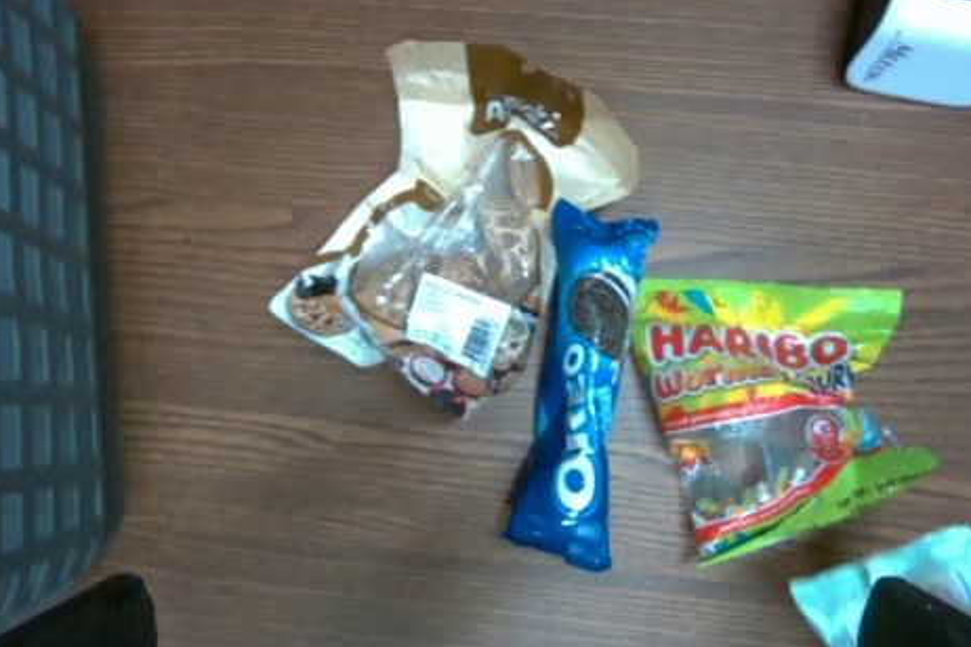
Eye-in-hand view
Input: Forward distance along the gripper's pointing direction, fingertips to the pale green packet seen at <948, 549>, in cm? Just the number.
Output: 20.0
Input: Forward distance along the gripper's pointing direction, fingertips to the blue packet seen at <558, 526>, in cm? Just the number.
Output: 21.4
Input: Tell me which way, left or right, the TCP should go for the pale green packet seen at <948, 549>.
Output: right
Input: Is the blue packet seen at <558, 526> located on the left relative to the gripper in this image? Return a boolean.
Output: false
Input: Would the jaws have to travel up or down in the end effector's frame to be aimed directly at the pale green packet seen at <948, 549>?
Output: down
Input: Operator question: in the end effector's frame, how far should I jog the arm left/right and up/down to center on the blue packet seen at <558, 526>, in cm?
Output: 3.2 to the right, 15.6 down
